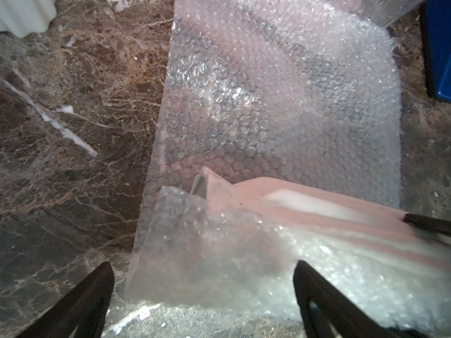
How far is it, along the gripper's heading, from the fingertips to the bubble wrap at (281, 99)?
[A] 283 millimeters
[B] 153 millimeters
[B] 153 millimeters
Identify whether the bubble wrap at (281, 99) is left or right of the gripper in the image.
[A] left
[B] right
[B] right
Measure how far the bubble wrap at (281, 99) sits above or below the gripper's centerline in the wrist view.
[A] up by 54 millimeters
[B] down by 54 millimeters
[A] up by 54 millimeters
